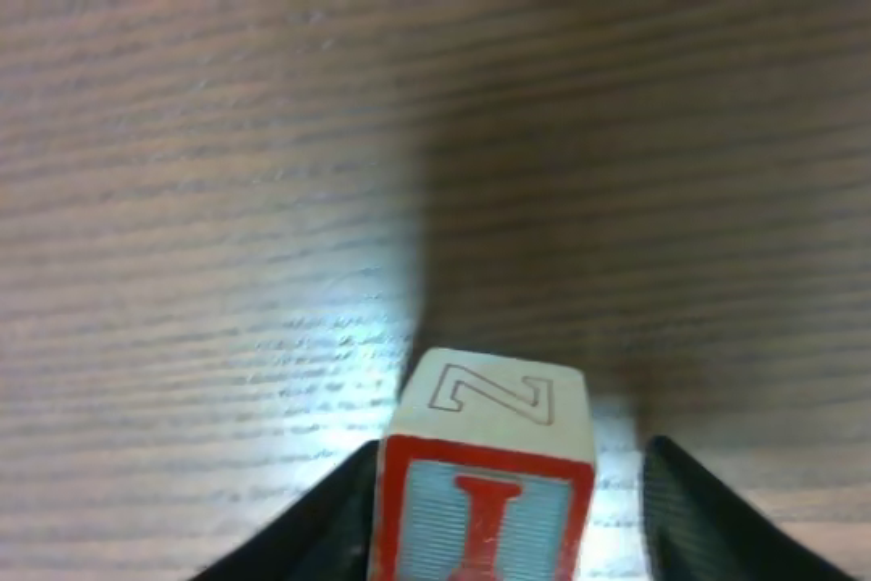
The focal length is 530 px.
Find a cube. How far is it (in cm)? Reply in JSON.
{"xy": [486, 476], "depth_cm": 7.2}
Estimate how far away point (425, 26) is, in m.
0.087
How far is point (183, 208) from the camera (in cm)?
9.7
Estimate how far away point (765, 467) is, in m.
0.104
